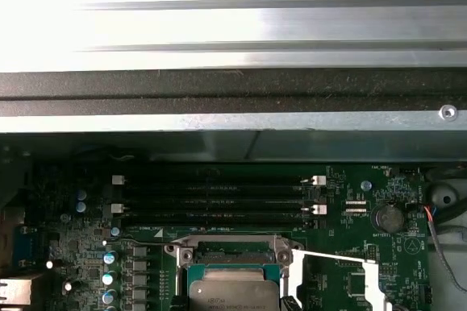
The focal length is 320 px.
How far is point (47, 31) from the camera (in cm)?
27.8
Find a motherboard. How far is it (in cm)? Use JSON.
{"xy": [104, 228], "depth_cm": 24.1}
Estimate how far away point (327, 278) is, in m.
0.234
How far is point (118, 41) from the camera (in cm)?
27.5
